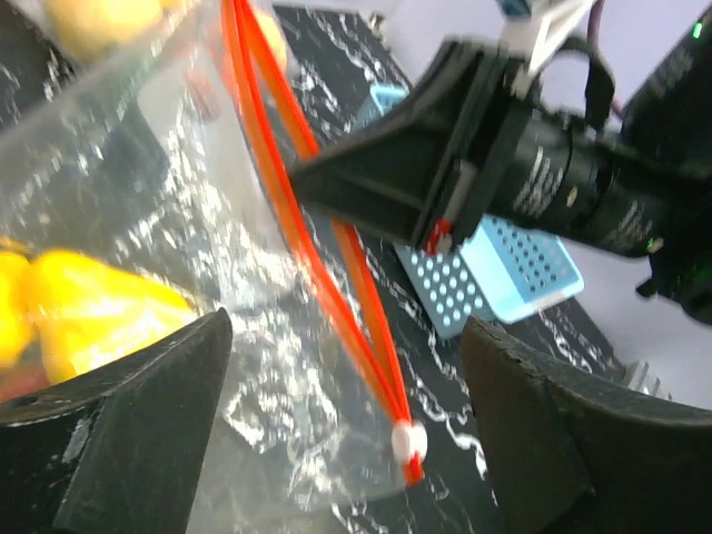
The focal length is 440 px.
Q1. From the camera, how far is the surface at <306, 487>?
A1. 31.7 centimetres, roughly.

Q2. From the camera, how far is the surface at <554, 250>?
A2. 55.6 centimetres, roughly.

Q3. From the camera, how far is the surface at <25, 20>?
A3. 37.9 centimetres, roughly.

